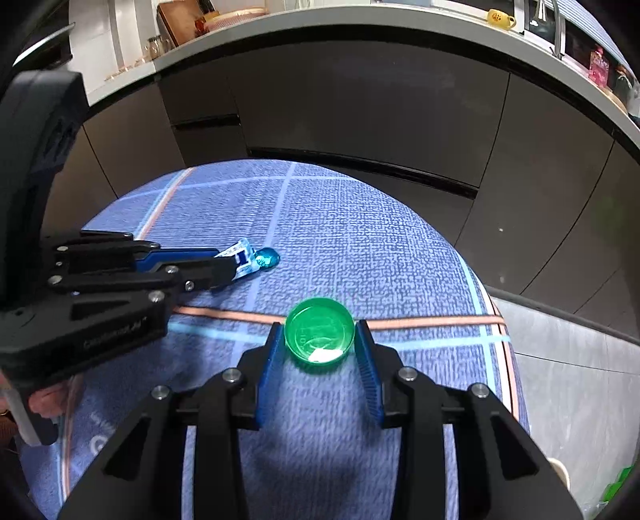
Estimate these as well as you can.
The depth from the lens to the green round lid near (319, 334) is 12.0 centimeters.
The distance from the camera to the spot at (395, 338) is 13.2 centimeters.
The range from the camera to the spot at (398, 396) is 6.6 centimeters.
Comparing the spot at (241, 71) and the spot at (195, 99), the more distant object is the spot at (195, 99).
